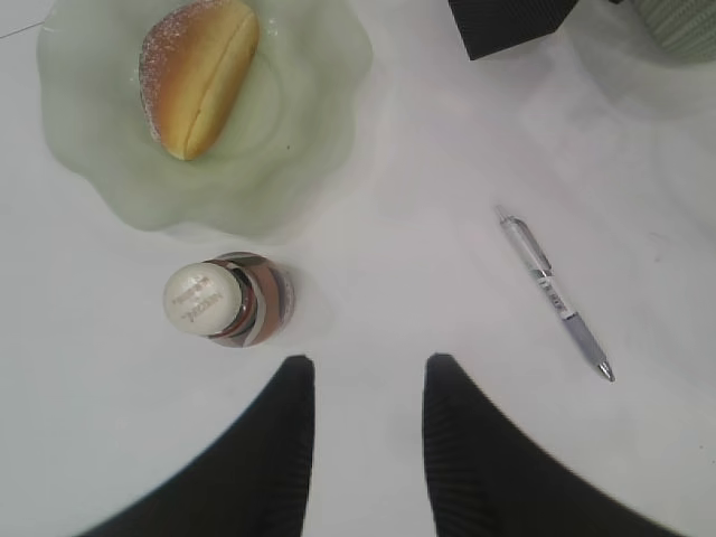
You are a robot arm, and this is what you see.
(1) Need depth of the spot at pixel 122,36 from the camera. Answer in millimeters.
Solution: Depth: 395 mm.
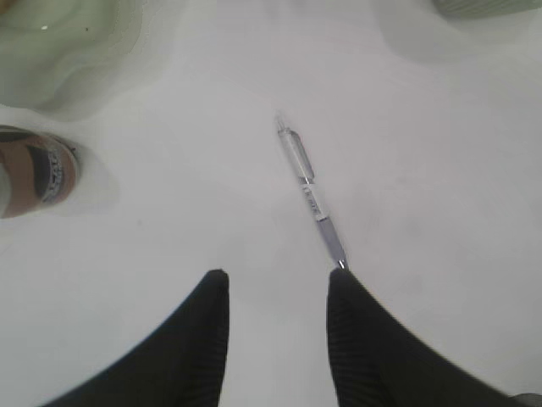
(2) Need depth of the spot at pixel 511,225 from the camera. Answer in millimeters.
Solution: Depth: 396 mm.
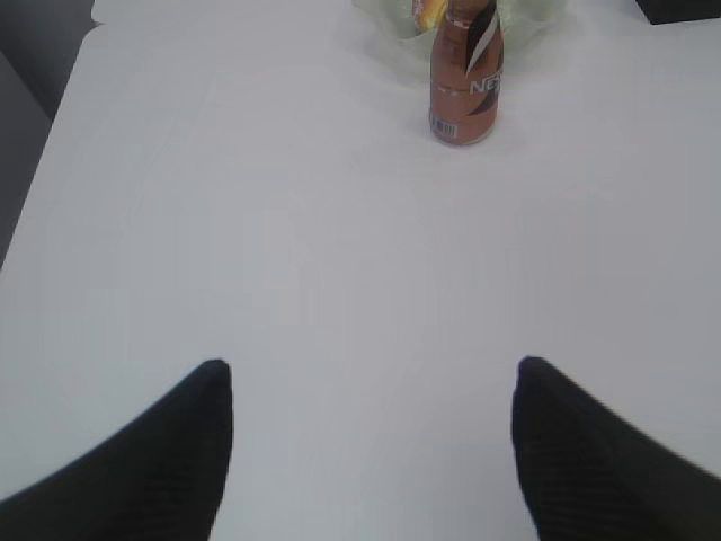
(3) Need depth of the spot at pixel 606,222 from the camera. Answer in millimeters.
Solution: Depth: 417 mm.
